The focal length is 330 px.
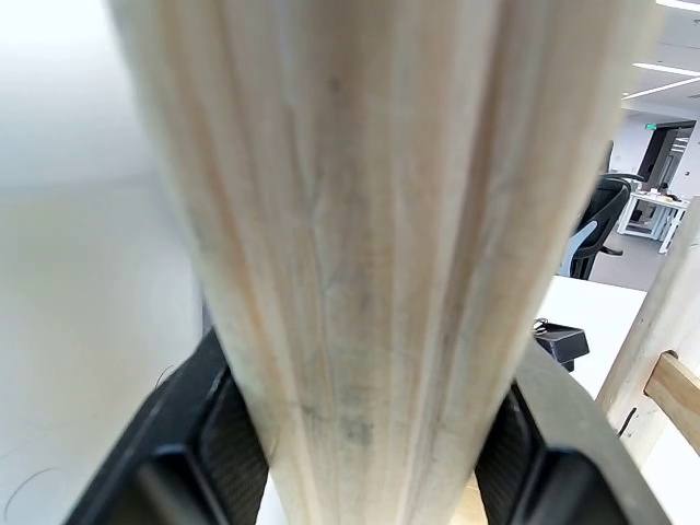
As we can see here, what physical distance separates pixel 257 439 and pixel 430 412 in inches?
1.42

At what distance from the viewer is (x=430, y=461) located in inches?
2.69

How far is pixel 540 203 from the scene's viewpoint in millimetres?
59

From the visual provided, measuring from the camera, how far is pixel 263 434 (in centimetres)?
6.8

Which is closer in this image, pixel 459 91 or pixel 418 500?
pixel 459 91

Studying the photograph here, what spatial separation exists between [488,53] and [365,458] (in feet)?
0.253

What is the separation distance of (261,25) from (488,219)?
0.049 metres

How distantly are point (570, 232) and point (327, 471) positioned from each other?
0.231 feet

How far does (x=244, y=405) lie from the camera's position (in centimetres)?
6.3

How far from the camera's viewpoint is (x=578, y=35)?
6.5 centimetres

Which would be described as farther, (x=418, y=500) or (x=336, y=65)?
(x=418, y=500)

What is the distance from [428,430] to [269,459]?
3.5 centimetres

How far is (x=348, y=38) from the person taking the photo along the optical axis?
5.2cm

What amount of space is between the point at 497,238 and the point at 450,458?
0.148 ft

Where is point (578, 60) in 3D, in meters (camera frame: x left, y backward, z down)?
(-0.041, -0.064, -0.042)

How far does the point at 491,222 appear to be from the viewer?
0.200ft

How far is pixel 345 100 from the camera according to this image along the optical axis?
5.5cm

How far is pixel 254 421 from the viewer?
0.067 metres

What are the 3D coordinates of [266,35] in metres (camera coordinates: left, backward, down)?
(0.015, -0.052, -0.038)

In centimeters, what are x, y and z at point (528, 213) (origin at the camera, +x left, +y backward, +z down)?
(-3.0, -6.0, -1.1)
